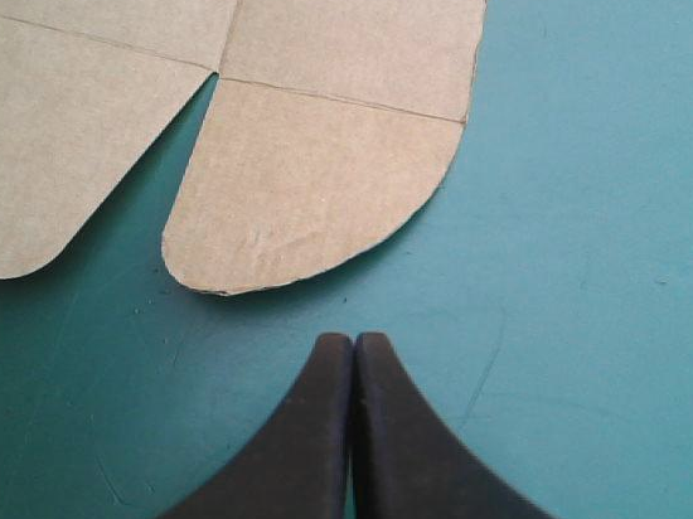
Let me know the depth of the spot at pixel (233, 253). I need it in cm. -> Close to 20.1 centimeters.
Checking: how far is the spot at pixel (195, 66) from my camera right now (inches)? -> 8.9 inches.
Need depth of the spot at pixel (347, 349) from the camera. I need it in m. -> Roughly 0.110 meters.
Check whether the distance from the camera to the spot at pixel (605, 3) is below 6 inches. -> no
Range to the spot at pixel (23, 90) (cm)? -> Approximately 22.3 centimeters.
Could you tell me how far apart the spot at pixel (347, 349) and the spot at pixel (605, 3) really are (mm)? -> I get 197 millimeters.
